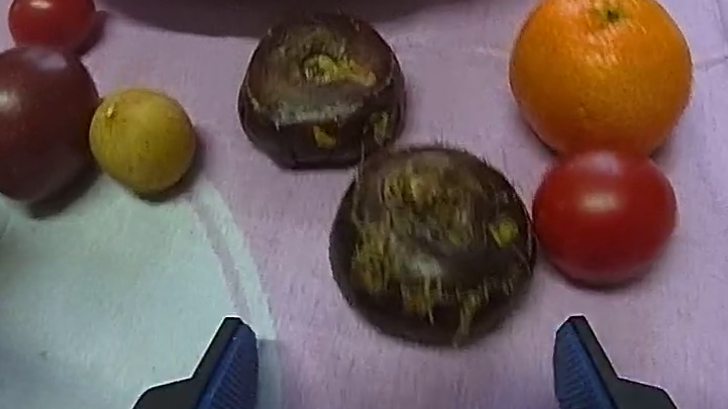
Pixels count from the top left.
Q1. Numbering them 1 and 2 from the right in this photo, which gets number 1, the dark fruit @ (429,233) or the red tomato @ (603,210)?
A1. the red tomato

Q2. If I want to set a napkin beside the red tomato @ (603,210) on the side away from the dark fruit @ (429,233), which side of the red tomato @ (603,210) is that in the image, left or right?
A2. right

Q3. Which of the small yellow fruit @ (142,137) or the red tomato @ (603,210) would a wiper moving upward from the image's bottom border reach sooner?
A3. the red tomato

